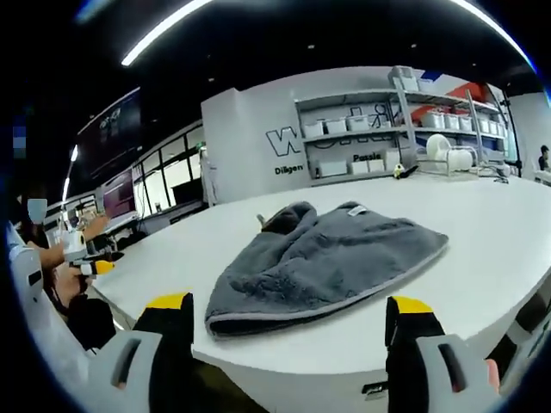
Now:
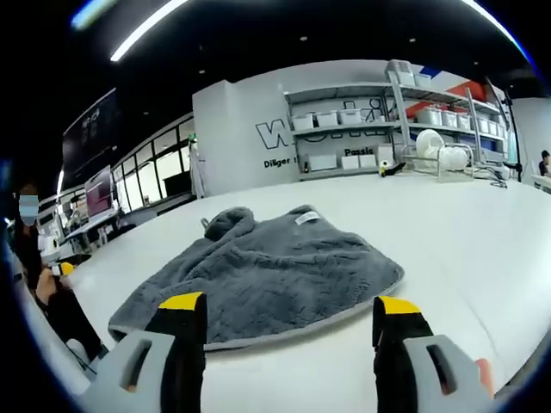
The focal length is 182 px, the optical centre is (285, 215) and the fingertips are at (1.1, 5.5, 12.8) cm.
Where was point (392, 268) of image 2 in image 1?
[439, 236]
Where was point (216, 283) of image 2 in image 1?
[313, 261]
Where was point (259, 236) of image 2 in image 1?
[332, 223]
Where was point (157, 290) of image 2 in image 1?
[251, 275]
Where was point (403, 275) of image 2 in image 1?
[448, 240]
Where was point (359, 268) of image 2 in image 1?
[418, 238]
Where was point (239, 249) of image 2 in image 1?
[324, 233]
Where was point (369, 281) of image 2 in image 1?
[427, 246]
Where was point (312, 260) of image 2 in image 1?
[387, 235]
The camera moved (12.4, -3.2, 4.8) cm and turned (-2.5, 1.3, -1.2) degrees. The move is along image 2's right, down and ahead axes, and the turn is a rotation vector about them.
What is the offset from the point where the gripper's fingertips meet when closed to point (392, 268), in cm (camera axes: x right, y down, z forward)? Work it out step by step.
Same point in image 1: (439, 236)
Lens distortion: too large to triangulate
Depth by eye ≈ 17.6 cm
Right of the camera ≈ 12.2 cm
Down from the camera ≈ 6.1 cm
From the fingertips = (right, down, depth) - fingertips = (12.2, 6.1, 17.6) - (1.1, 5.5, 12.8) = (11.1, 0.6, 4.8) cm
Between the fingers? no
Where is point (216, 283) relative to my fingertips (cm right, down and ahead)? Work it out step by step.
Same point in image 1: (313, 261)
Lens distortion: too large to triangulate
Depth by eye ≈ 21.6 cm
Right of the camera ≈ -9.1 cm
Down from the camera ≈ 9.0 cm
From the fingertips = (right, down, depth) - fingertips = (-9.1, 9.0, 21.6) - (1.1, 5.5, 12.8) = (-10.2, 3.5, 8.8) cm
Between the fingers? no
